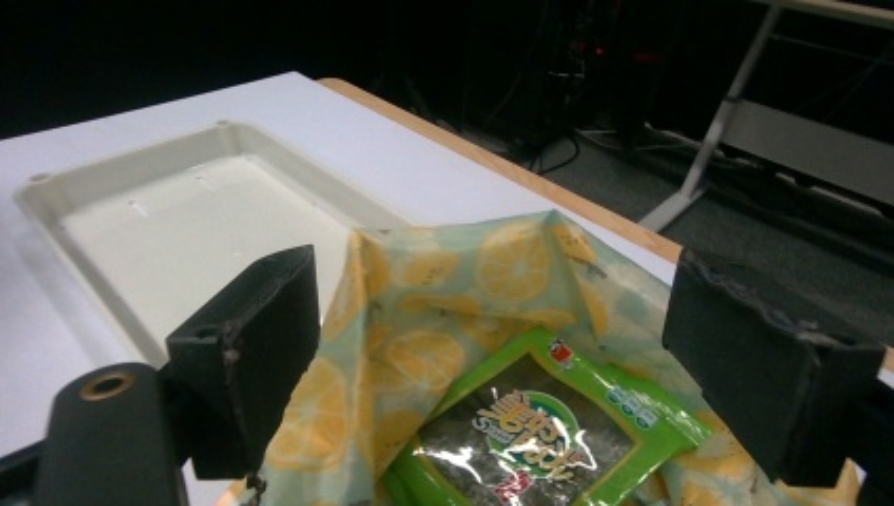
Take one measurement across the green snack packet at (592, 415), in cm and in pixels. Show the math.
Physical size ≈ 14.4 cm
Edge pixels: (428, 418), (687, 414)
Size in pixels = √((687 − 428)² + (418 − 414)²) = 259 px
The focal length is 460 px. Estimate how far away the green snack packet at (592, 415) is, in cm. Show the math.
Distance from the camera = focal length × physical size ÷ size in pixels = 460 × 14.4 ÷ 259 = 25.6 cm
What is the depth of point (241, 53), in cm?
111.7
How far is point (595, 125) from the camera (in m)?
2.01
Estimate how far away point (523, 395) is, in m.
0.27
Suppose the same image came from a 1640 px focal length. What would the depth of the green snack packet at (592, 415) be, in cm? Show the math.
Distance from the camera = focal length × physical size ÷ size in pixels = 1640 × 14.4 ÷ 259 = 91.2 cm
